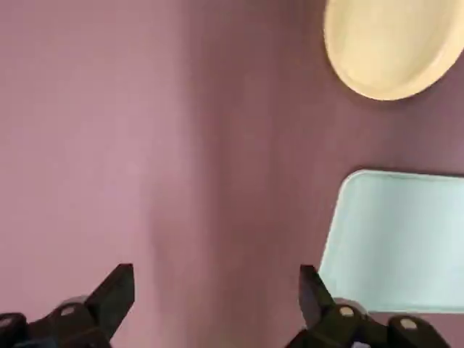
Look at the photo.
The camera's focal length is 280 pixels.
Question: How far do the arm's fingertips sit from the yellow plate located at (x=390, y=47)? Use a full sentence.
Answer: The separation between the fingertips and the yellow plate measures 36.7 cm.

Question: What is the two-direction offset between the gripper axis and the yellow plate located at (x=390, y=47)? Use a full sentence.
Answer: The in-plane displacement from the gripper axis to the yellow plate located at (x=390, y=47) amounts to 20.8 cm to the right and 19.2 cm up.

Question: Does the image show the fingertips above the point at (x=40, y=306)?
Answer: Yes.

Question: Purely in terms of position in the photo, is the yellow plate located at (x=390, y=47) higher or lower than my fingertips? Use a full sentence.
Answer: The yellow plate located at (x=390, y=47) is higher in the photo.

